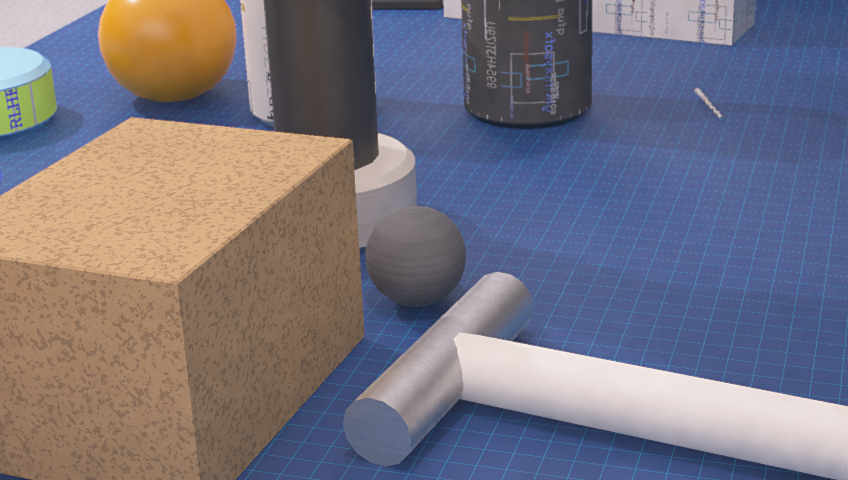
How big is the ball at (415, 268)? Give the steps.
Physical size ≈ 4.2 cm
Opposite edges: (415, 206), (415, 306)
Size in the image = 306 - 206 = 100 px
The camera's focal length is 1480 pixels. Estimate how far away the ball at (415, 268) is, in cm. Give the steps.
Distance = focal length * physical size / size in the image = 1480 * 4.2 / 100 = 62.2 cm
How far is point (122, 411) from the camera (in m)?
0.49
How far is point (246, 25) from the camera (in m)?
0.83
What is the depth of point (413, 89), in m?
0.91
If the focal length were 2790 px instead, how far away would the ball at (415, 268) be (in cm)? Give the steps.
Distance = focal length * physical size / size in the image = 2790 * 4.2 / 100 = 117.2 cm
